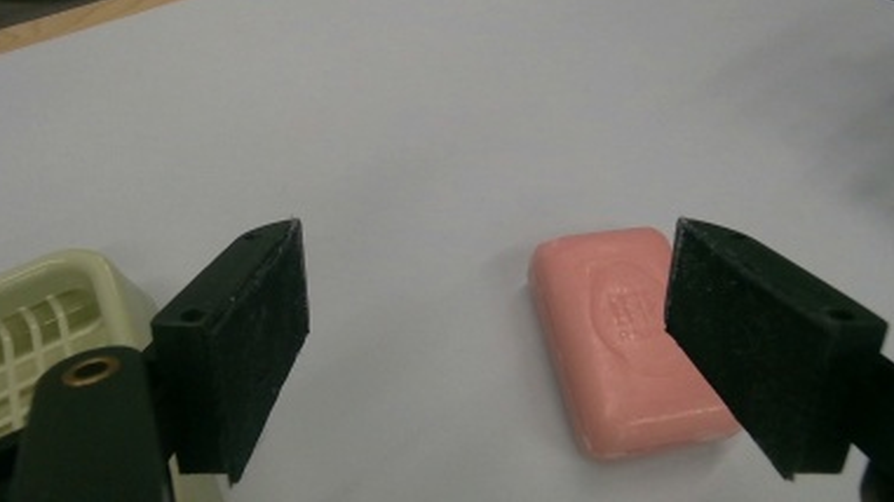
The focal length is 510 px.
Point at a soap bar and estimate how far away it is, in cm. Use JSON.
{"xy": [630, 338], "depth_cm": 16.5}
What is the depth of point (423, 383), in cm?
18.3
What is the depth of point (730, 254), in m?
0.083
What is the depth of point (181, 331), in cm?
6.4
